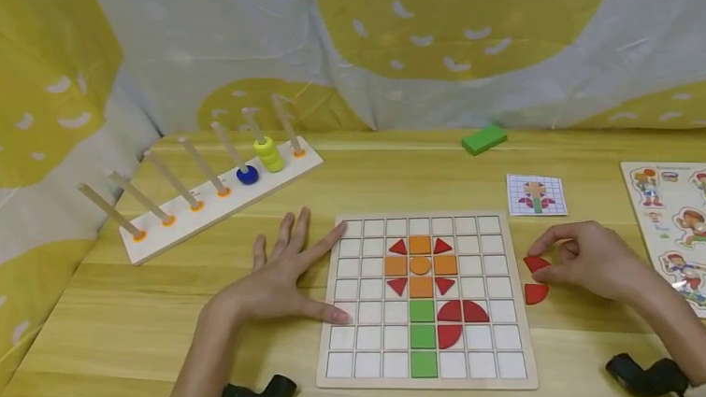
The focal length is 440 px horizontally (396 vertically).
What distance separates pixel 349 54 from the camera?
535 millimetres

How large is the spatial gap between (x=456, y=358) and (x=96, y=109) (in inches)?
23.13

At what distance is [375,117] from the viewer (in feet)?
2.171

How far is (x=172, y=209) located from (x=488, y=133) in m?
0.460

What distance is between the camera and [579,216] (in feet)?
1.803

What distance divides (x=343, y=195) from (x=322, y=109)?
14.9cm

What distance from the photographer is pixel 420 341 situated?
490 millimetres

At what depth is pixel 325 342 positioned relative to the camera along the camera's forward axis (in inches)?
20.17

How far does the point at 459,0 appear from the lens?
0.466 meters

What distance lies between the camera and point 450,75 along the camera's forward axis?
57.5cm

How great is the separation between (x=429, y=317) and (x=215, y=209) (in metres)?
0.337

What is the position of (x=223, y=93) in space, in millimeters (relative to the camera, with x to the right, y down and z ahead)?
(-191, -173, 649)

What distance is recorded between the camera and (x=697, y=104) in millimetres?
521

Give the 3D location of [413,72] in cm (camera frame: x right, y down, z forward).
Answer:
(8.2, -18.7, 57.2)

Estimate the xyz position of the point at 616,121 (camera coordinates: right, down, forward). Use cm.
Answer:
(36.7, -11.8, 58.2)

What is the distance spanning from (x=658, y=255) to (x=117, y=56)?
75.7 centimetres

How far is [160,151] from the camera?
2.277 feet

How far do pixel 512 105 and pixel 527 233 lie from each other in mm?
199
